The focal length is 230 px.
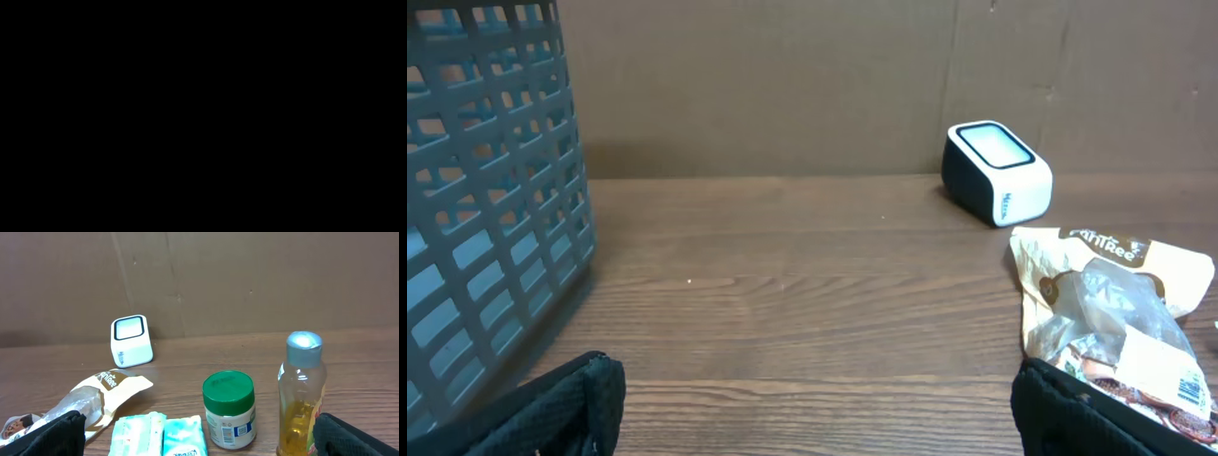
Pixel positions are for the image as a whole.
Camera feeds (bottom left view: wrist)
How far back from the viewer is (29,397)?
48.6 centimetres

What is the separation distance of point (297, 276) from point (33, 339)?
0.861 metres

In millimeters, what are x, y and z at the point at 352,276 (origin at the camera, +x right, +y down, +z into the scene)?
(350, -153, 503)

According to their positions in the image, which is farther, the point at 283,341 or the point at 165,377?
the point at 283,341

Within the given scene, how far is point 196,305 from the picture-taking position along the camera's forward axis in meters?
0.612

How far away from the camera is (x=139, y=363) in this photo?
54.3 centimetres

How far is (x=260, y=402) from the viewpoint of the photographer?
0.369 meters

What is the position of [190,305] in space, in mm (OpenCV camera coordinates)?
(-23, -104, 615)

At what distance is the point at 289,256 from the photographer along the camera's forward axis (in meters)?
0.511

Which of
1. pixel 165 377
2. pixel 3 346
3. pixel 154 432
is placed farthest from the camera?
pixel 3 346

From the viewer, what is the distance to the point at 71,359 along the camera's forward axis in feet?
2.085

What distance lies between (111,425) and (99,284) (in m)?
0.425

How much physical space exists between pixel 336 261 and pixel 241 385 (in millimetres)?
411

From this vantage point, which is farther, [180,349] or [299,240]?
[180,349]

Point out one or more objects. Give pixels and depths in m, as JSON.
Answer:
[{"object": "jar", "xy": [229, 409], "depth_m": 0.260}, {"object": "cardboard wall", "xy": [264, 272], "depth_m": 0.538}]

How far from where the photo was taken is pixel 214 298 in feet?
1.946

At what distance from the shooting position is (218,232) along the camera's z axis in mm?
519

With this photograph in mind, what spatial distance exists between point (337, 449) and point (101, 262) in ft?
2.195
